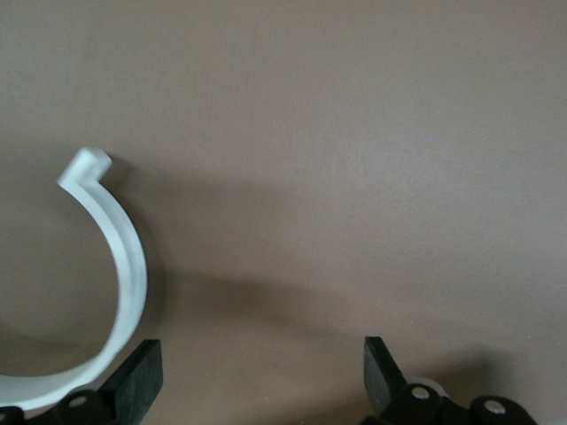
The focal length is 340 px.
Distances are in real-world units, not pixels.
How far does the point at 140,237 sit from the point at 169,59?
113 mm

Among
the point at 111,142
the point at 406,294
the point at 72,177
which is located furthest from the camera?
the point at 406,294

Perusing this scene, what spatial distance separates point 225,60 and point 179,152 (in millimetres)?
63

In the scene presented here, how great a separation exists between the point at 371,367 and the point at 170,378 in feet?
0.529

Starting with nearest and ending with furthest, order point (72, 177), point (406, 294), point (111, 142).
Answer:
point (72, 177) < point (111, 142) < point (406, 294)

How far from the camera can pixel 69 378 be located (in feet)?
0.727

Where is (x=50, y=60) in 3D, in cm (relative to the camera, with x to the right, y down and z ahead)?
(-14.2, -9.3, 20.4)

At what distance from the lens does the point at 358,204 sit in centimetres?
22.6

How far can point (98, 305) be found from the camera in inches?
8.89

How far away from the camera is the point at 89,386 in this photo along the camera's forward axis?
8.71 inches

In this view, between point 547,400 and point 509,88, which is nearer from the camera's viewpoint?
point 509,88

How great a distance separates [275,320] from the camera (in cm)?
23.4

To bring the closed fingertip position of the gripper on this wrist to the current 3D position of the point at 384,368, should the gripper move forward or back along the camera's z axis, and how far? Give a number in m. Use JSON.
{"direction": "back", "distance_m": 0.044}

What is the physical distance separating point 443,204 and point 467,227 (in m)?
0.024

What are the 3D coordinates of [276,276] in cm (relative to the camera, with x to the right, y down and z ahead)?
(-0.6, 4.0, 23.0)

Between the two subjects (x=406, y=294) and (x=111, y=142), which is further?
(x=406, y=294)

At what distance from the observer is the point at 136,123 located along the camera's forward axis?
0.212 meters

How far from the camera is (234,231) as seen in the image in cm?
22.4

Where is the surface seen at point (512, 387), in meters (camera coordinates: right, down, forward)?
(0.167, 0.126, 0.251)

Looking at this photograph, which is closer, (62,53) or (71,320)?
(62,53)

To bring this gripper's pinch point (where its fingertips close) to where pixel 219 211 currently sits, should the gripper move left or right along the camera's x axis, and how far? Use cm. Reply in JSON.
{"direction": "left", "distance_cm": 3.3}

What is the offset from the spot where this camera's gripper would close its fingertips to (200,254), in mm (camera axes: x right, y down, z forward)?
(-46, -37, 61)

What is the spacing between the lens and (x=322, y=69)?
213mm

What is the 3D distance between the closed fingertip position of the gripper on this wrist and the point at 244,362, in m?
0.084

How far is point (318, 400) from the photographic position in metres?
0.244

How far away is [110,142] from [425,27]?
21.0 centimetres

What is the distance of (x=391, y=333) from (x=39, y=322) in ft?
0.780
